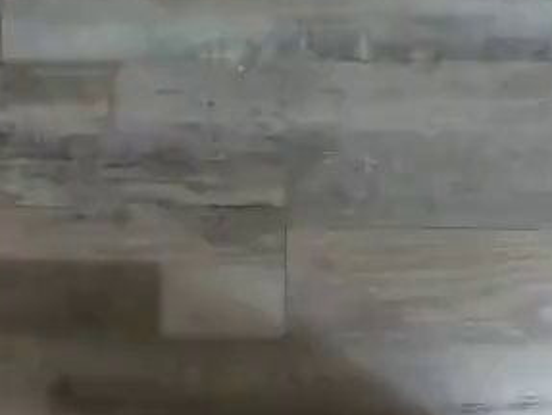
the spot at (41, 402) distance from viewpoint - 98.5 cm
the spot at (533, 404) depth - 99.2 cm
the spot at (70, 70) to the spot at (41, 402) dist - 28.9 cm
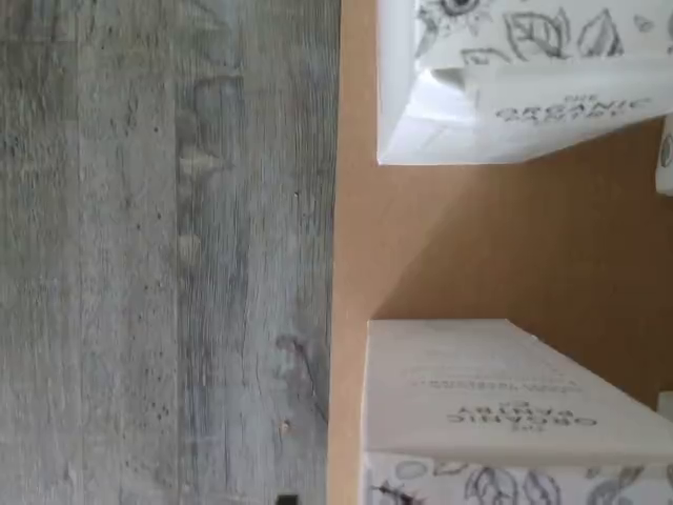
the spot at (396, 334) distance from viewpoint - 25.3 cm
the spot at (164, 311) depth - 36.9 cm
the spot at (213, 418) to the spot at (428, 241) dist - 17.3 cm
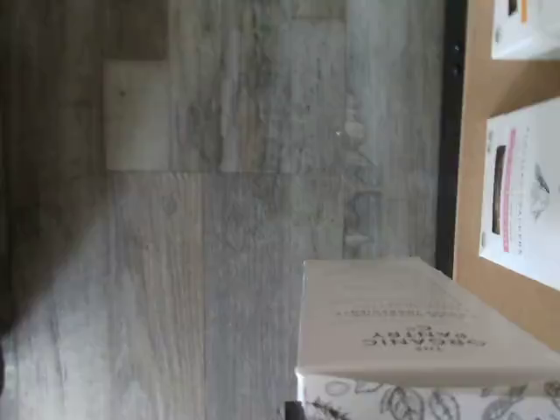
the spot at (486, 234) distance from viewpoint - 45.0 cm
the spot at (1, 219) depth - 53.6 cm
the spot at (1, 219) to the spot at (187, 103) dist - 22.2 cm
